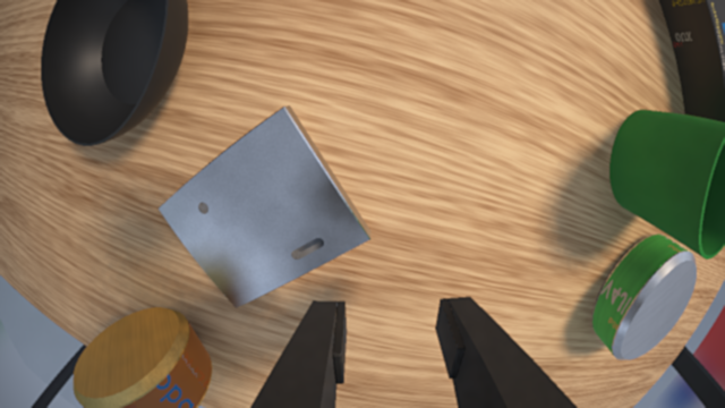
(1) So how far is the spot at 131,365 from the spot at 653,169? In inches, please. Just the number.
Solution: 10.0
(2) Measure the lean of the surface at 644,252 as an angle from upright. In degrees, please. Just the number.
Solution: 0
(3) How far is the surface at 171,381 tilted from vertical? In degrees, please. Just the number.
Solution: 15
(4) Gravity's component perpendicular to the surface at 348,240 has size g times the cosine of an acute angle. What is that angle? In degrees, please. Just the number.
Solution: 0
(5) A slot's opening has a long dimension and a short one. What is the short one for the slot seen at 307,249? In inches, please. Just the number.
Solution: 0.2
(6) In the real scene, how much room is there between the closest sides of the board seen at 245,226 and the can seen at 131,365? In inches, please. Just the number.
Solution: 1.2
